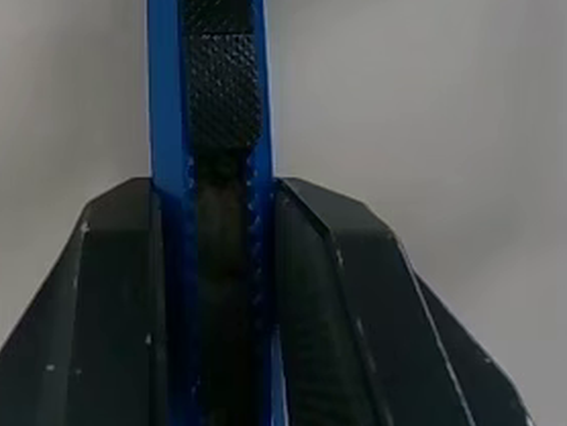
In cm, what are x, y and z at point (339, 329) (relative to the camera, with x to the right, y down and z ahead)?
(0.4, 1.0, 7.0)

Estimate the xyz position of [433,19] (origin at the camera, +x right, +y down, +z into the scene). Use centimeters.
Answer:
(2.2, -2.9, 12.0)

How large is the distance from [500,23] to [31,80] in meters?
0.070

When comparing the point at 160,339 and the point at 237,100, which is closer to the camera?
the point at 160,339

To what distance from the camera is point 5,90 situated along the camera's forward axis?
11.0cm

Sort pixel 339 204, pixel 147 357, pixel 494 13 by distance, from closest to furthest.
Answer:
pixel 147 357 → pixel 339 204 → pixel 494 13

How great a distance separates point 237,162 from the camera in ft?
0.302

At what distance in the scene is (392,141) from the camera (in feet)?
0.379

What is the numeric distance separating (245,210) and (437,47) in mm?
45

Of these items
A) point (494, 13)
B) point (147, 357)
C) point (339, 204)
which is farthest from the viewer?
point (494, 13)

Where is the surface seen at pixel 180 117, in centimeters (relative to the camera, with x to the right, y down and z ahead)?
(-1.2, -1.1, 9.2)

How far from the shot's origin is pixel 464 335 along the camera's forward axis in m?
0.072

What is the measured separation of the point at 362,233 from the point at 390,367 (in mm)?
16

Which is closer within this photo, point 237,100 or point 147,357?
point 147,357

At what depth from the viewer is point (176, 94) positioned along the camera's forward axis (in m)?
0.093

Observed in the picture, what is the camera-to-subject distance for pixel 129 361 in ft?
0.211

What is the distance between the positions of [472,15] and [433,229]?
0.033 m

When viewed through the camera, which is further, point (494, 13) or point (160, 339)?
point (494, 13)

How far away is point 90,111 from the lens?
0.111m

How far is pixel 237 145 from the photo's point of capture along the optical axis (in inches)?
3.61

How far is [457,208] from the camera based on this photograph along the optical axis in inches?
4.58
